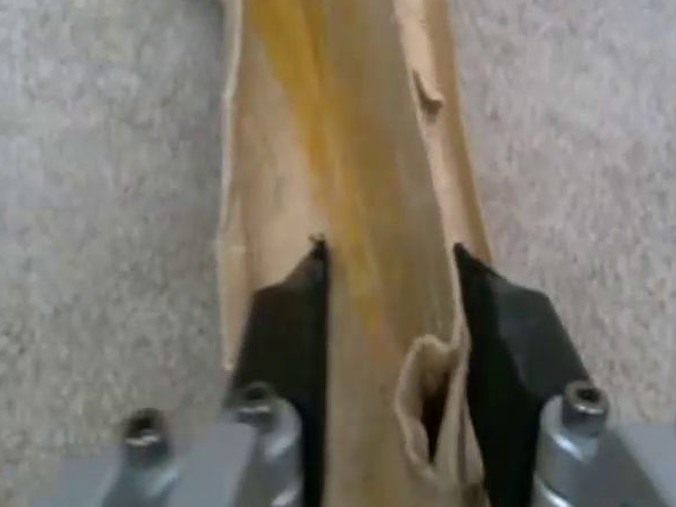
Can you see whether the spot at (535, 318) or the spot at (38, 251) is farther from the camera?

It's the spot at (38, 251).

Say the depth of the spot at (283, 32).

It's 13.9 centimetres away.

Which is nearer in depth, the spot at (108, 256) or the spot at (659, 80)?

The closer one is the spot at (108, 256).

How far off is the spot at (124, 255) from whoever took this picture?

Looks like 15.0 centimetres.

